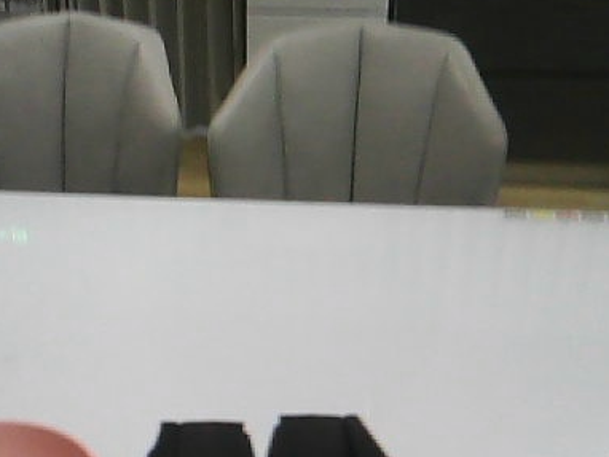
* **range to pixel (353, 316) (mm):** 665
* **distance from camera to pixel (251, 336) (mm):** 624
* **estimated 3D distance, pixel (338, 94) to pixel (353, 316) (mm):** 736
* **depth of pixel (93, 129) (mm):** 1385
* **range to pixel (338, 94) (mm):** 1337
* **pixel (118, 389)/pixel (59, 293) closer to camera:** pixel (118, 389)
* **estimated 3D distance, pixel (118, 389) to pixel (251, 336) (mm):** 122
